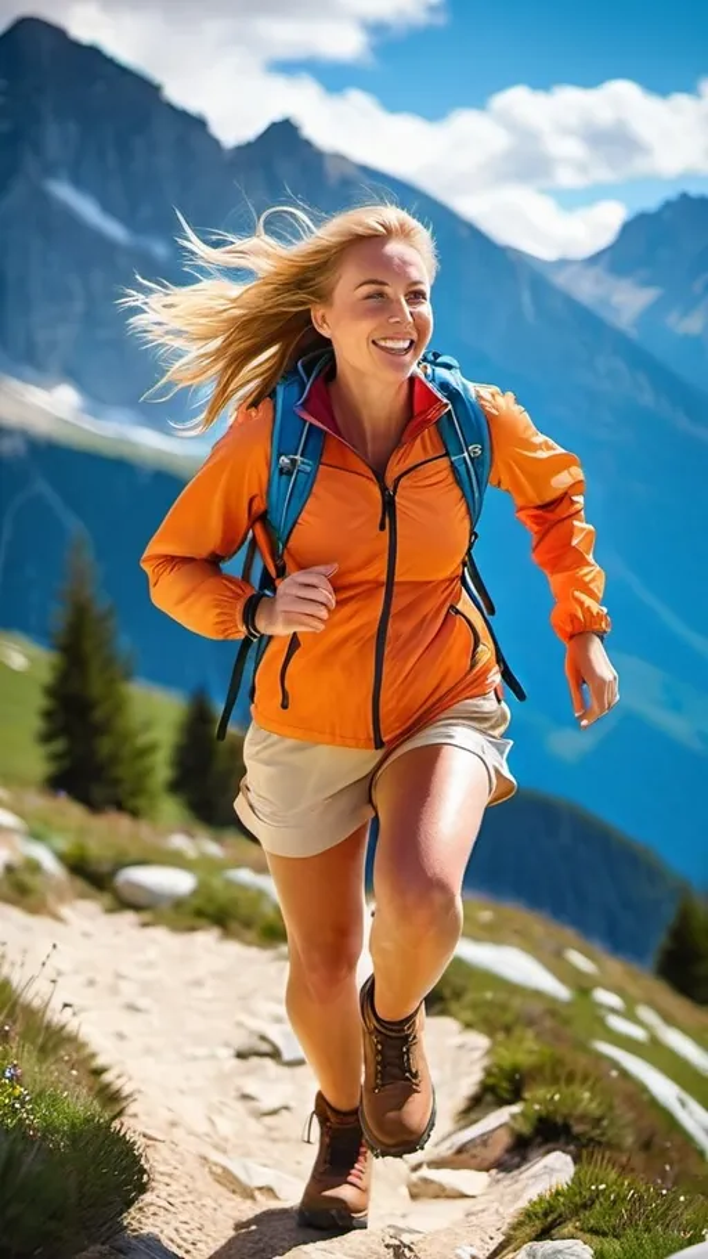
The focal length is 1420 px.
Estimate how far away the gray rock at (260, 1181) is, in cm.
554.7
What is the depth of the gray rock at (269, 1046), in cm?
787.9
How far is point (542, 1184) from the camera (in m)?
5.11
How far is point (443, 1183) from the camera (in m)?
5.75
